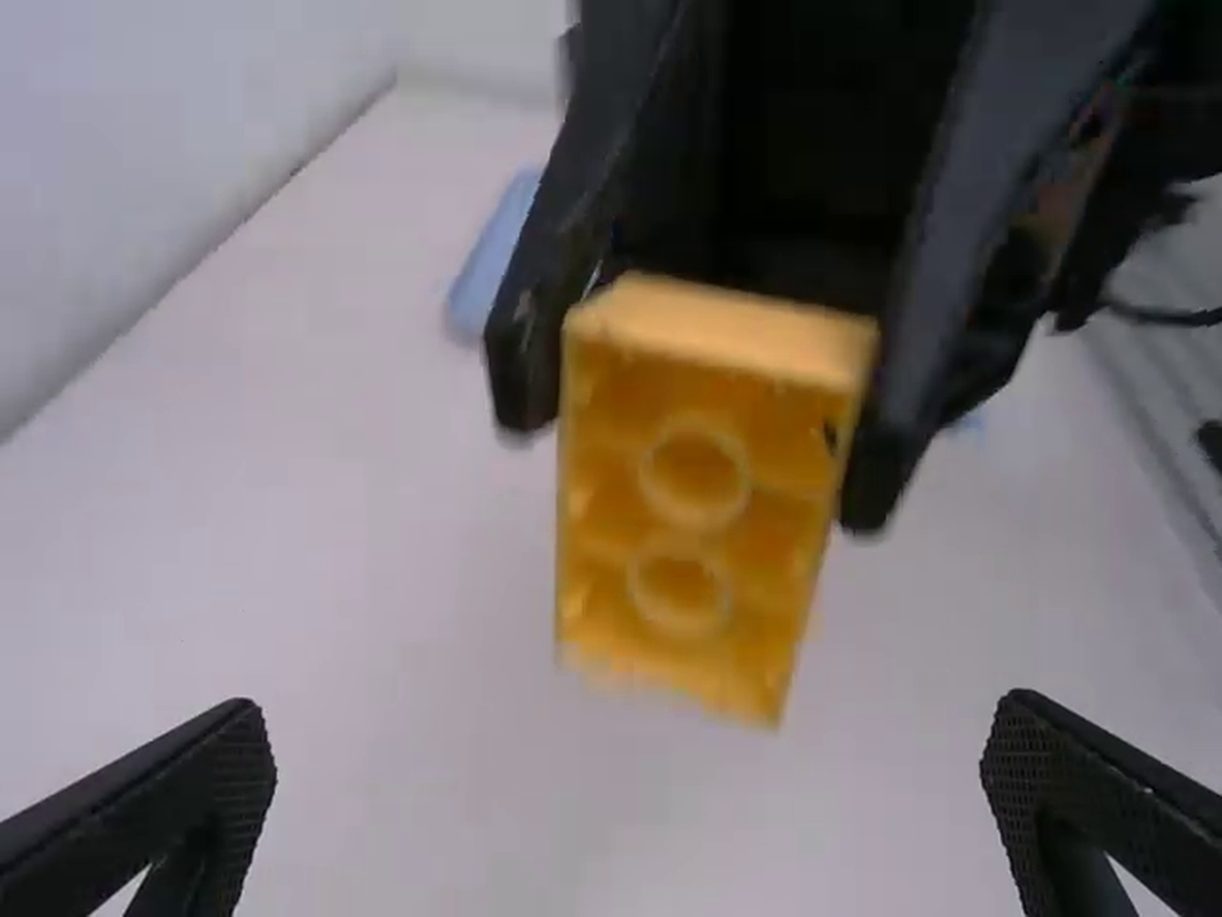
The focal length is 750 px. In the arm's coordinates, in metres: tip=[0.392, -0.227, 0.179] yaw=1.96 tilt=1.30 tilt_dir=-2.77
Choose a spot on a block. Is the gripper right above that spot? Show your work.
Block: at (694, 503)
Spot straight below the gripper: (631, 736)
Offset right in the image ≈ 0.003 m
Offset up in the image ≈ 0.005 m
Image right, in the arm's axes = (cos(yaw), sin(yaw)) = (cos(1.96), sin(1.96)) = (-0.379, 0.925)
Image up, in the arm's axes = (-sin(yaw), cos(yaw)) = (-0.925, -0.379)
Move = offset right · image right + offset up · image up = 0.003 · (-0.379, 0.925) + 0.005 · (-0.925, -0.379) = (-0.006, 0.001) m
Goal = tip + move = (0.392, -0.227) + (-0.006, 0.001) = (0.386, -0.226) m
Distance to move = √((-0.006)² + 0.001²) = 0.006 m
Lined up (within 0.02 m)? 0.006 < 0.02, so yes
